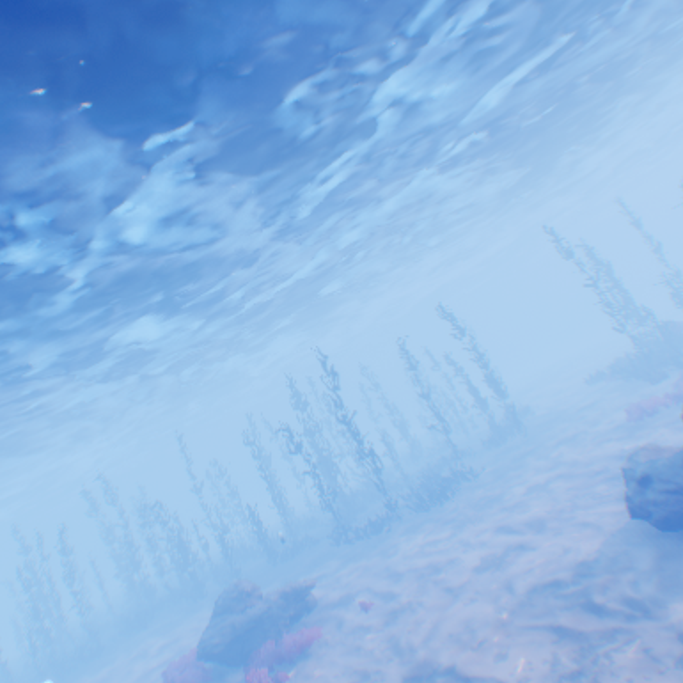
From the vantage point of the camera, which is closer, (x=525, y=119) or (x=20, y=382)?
(x=20, y=382)

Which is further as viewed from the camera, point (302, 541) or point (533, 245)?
point (533, 245)

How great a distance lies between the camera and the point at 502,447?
1193 inches

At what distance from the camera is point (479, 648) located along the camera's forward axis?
12321 millimetres

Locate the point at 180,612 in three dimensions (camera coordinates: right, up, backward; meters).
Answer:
(-8.49, -13.78, -29.73)

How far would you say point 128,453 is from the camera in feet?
236

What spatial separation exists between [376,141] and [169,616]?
25.9 m

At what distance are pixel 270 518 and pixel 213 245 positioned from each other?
33914mm

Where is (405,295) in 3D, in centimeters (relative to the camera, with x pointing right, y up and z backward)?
(647, 533, -6285)

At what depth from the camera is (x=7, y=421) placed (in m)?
28.6

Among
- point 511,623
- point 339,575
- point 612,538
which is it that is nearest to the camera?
point 511,623

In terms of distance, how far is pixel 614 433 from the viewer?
900 inches

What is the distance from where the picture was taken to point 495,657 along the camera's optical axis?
11735 mm

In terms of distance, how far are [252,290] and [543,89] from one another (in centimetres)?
1594

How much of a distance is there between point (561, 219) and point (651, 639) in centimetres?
6527

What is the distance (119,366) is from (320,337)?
1264 inches

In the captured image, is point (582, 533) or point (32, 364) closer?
point (582, 533)

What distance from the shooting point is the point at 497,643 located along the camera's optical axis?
40.0 ft

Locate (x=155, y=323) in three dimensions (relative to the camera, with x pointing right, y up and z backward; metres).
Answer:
(-8.92, 0.91, -25.98)

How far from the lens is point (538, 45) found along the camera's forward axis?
19150mm

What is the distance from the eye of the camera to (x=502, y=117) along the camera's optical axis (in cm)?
2427

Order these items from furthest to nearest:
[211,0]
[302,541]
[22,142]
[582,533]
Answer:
[302,541] → [582,533] → [22,142] → [211,0]

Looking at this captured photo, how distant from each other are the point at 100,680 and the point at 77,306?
16.3m
